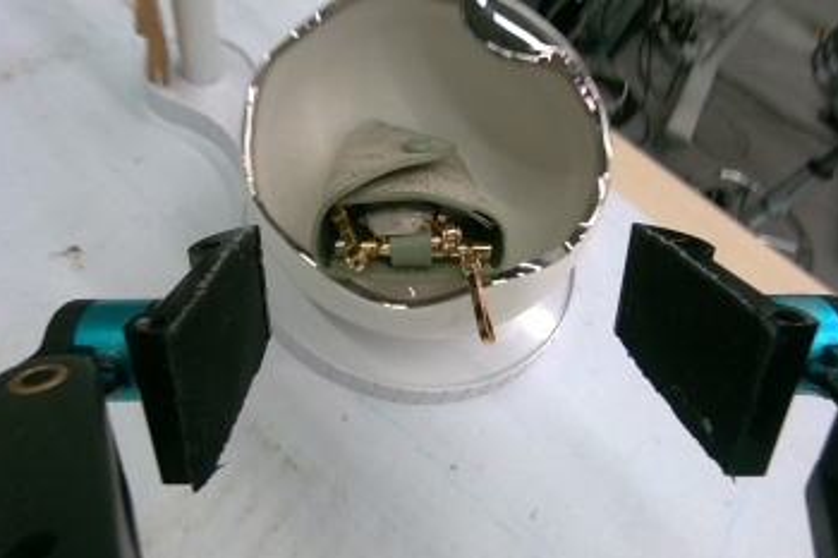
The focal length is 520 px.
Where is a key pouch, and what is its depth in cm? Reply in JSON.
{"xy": [401, 183], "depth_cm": 17.2}
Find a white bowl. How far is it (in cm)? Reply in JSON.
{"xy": [386, 61], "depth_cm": 21.3}
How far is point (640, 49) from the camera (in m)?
1.628
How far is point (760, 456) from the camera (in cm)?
8.1
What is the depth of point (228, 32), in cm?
31.5
